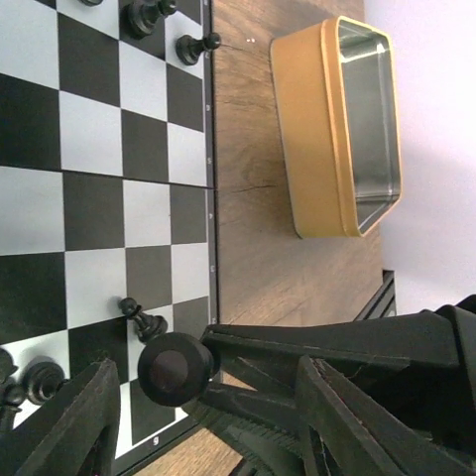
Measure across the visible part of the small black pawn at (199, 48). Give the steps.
Physical size ~ 2.3 cm
Edge pixels: (177, 51), (217, 47)
Apparent size = sqrt((217 - 177)**2 + (51 - 47)**2) = 40 px
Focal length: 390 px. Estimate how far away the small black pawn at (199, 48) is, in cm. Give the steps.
Distance = focal length * physical size / apparent size = 390 * 2.3 / 40 = 22.4 cm
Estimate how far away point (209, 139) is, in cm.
23.4
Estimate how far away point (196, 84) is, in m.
0.224
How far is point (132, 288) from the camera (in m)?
0.185
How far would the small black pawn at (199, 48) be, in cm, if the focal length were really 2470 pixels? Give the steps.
Distance = focal length * physical size / apparent size = 2470 * 2.3 / 40 = 142.0 cm
